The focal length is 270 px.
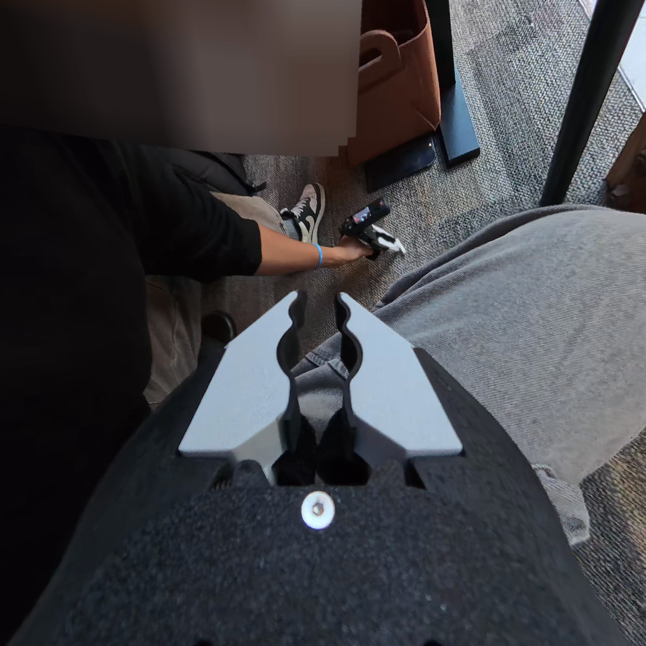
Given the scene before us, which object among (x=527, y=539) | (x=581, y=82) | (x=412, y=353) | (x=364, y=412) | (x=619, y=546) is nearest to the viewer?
(x=527, y=539)

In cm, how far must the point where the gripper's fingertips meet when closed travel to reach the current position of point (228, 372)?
8.0

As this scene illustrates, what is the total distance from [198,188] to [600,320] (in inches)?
17.73

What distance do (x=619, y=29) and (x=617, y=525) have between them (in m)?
0.712

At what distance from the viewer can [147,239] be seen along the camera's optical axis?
0.335 meters

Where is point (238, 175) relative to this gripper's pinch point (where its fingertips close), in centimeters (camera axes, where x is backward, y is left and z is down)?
(-94.0, 34.0, -58.1)

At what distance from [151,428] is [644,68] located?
1.056 m

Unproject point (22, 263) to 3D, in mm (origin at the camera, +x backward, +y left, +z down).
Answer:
(-169, 187, -37)

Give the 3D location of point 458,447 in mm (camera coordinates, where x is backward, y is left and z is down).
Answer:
(-64, -32, 29)

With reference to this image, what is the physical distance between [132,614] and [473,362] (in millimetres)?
133

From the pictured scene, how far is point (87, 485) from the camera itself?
0.197 metres

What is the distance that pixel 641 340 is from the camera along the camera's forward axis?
0.103 m

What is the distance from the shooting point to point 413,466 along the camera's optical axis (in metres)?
0.061

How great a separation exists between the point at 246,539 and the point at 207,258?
42.8 centimetres

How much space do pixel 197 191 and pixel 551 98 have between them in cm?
86.7

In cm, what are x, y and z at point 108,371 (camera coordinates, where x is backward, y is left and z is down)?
(-21.8, 17.2, 3.9)

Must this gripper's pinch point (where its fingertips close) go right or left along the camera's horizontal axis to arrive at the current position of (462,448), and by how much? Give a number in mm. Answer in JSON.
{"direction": "right", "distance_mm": 34}

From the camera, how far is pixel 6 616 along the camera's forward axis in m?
0.147

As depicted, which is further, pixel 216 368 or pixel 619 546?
pixel 619 546

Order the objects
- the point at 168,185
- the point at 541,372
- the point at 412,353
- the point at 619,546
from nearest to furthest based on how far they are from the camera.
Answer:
the point at 412,353
the point at 541,372
the point at 168,185
the point at 619,546

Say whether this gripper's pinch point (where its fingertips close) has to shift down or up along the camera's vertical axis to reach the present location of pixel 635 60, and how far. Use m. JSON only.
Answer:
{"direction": "up", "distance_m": 0.556}

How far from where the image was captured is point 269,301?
1.003 metres

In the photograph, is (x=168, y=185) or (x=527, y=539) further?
(x=168, y=185)

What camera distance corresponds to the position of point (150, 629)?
38 mm

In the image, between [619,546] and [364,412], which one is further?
[619,546]

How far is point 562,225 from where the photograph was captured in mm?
137

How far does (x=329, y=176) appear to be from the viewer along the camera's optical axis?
0.976 m
